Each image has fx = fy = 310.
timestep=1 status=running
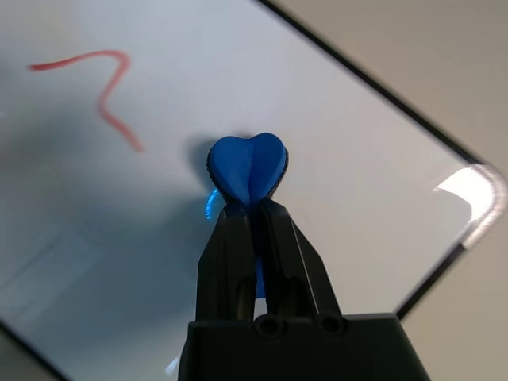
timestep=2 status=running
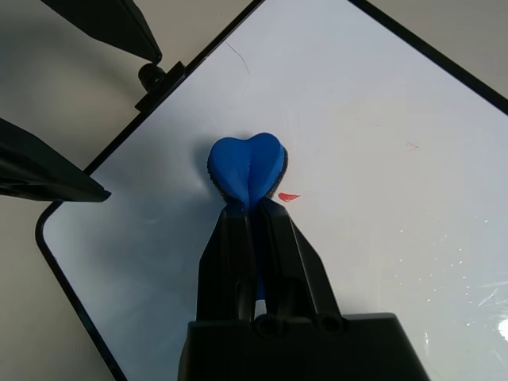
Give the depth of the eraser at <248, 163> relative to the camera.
14.1 centimetres
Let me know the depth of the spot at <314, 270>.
9.0 centimetres
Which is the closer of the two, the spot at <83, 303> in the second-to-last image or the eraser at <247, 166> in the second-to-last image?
the eraser at <247, 166> in the second-to-last image
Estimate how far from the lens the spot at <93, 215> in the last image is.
18.6 centimetres
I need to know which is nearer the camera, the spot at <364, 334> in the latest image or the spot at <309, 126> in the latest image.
the spot at <364, 334> in the latest image
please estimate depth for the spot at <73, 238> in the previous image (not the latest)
18.2 centimetres
